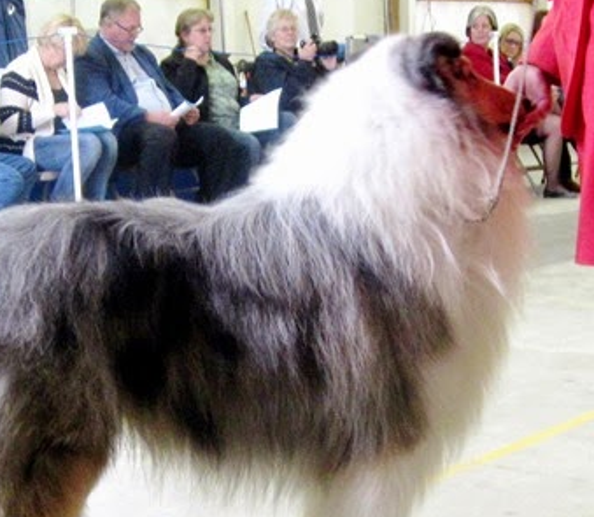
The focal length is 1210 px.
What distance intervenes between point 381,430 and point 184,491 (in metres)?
0.97

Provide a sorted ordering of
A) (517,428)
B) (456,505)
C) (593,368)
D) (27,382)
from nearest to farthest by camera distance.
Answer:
(27,382) < (456,505) < (517,428) < (593,368)

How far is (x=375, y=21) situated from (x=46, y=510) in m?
13.0

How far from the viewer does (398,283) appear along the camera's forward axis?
213 cm

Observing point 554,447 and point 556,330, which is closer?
point 554,447

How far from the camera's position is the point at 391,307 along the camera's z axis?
213 centimetres

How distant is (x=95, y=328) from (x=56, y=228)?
0.65 ft

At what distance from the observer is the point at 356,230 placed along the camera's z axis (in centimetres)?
213

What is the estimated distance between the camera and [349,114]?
2.18 m

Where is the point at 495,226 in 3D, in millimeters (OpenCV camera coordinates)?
(362, -58, 2217)

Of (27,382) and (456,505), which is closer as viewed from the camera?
(27,382)

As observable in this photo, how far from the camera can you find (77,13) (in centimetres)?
1130

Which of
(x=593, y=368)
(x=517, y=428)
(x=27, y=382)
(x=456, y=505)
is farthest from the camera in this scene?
(x=593, y=368)

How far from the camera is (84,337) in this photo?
2014 millimetres

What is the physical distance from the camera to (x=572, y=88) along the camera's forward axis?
7.27 ft

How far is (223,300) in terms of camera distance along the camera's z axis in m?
2.11

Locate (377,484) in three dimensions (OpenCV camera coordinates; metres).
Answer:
(0.14, 0.40, 2.18)

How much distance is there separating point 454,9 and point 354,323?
13.8 m

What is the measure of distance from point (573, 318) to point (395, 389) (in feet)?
9.81

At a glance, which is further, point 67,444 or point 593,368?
point 593,368

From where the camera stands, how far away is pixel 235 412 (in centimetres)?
214

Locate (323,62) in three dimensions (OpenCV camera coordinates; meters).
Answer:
(0.18, -1.34, 8.21)

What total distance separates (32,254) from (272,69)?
5981mm
